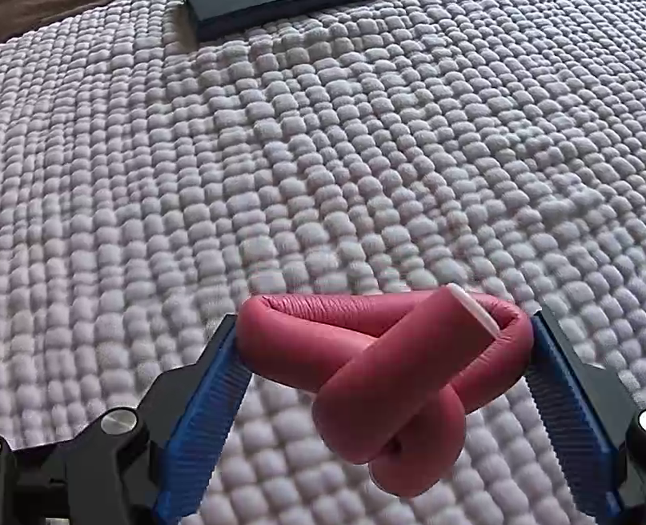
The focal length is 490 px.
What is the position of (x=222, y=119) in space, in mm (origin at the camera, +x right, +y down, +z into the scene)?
(-48, -66, 223)

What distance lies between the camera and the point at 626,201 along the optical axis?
0.19m

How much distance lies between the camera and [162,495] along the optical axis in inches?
2.67

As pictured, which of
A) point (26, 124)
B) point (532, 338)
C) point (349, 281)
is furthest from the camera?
point (26, 124)

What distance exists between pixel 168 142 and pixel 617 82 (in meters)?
0.25

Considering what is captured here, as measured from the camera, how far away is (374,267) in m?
0.18

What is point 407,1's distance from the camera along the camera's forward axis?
0.901 ft

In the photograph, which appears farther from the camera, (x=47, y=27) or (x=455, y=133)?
(x=47, y=27)

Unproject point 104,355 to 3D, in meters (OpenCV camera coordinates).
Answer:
(-0.079, 0.035, 0.164)

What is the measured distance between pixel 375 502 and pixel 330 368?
6.9 cm

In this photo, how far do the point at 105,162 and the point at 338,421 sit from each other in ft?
0.60

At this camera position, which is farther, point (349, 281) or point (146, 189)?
point (146, 189)

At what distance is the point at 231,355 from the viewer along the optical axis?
10.3 cm

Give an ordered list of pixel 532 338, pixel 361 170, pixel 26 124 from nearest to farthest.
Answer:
1. pixel 532 338
2. pixel 361 170
3. pixel 26 124

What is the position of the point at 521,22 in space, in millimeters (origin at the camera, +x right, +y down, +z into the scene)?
(123, -151, 267)

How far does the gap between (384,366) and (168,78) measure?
0.22m

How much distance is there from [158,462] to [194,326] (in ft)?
0.33

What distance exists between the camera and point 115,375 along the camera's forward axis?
0.16 m

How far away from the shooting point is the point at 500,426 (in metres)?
0.14

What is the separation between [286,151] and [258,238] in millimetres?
46

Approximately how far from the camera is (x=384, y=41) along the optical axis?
0.833 feet

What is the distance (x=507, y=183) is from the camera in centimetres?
19.6

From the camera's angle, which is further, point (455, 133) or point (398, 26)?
point (398, 26)
